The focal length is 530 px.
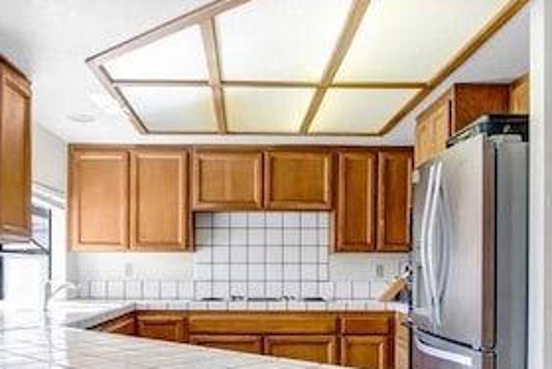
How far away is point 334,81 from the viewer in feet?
8.95

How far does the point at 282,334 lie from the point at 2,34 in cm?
248

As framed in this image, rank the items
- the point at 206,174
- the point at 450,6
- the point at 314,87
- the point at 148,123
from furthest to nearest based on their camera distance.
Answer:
the point at 206,174
the point at 148,123
the point at 314,87
the point at 450,6

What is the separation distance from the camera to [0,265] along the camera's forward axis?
3366mm

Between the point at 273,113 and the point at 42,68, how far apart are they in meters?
1.27

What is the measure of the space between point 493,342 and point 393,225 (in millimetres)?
2159

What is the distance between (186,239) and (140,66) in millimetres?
1775

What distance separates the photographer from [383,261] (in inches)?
172

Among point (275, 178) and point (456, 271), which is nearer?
point (456, 271)

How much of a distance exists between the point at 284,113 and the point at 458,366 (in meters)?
1.76

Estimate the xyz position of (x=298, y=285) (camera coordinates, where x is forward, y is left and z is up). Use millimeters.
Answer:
(4307, -180, -840)

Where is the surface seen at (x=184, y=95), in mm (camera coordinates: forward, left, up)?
(2911, 486, 440)

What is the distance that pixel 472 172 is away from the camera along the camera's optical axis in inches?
84.1

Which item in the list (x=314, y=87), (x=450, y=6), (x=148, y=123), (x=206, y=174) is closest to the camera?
(x=450, y=6)

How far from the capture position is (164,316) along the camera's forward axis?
3.67 meters

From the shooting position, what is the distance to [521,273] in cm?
202

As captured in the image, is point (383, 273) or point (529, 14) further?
point (383, 273)

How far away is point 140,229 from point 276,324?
4.09 ft

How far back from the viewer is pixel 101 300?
13.0 feet

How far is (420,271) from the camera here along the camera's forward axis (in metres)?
2.52

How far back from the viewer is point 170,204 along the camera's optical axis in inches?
158

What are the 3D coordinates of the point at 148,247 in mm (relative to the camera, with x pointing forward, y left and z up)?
(3977, 964, -492)

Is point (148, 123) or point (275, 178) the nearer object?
point (148, 123)
